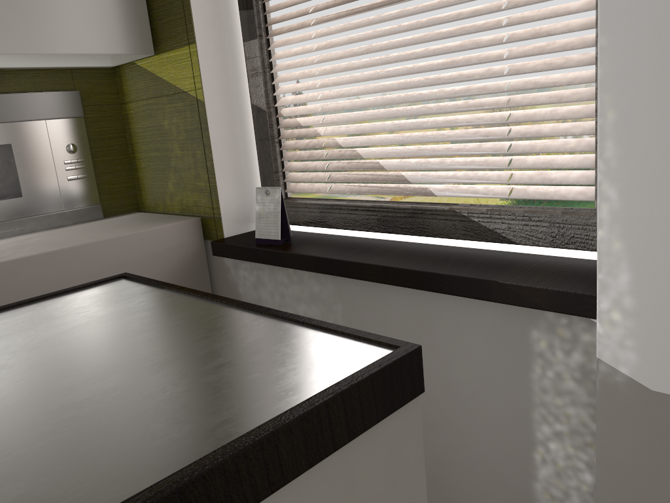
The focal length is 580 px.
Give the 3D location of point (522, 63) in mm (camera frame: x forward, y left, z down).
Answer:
(1308, -423, -424)

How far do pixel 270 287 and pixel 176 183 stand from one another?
0.56 m

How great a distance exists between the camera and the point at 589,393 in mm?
1156

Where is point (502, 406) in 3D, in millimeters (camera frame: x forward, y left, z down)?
(1310, -377, 349)

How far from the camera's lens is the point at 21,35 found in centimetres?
165

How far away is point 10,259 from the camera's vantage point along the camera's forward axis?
5.15ft

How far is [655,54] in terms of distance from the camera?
2.77 ft

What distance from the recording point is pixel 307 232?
188 cm

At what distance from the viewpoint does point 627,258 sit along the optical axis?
94 cm

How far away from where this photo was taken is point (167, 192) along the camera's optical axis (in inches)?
83.3

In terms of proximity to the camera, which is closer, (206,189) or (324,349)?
(324,349)

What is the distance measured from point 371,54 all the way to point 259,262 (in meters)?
8.82

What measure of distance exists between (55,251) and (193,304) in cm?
100

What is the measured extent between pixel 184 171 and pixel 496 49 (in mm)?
9276

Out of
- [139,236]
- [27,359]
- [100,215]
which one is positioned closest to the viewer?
[27,359]

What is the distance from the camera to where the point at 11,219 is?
77.3 inches

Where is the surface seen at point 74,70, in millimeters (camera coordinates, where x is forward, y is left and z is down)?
(2077, 933, -647)

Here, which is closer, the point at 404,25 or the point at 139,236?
the point at 404,25

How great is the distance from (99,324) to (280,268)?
3.23 feet

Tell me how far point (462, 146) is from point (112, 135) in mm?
1390

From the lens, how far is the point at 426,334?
1.42 m

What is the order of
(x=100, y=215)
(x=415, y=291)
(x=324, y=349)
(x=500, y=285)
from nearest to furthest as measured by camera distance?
(x=324, y=349), (x=500, y=285), (x=415, y=291), (x=100, y=215)

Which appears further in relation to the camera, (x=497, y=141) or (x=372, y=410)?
(x=497, y=141)
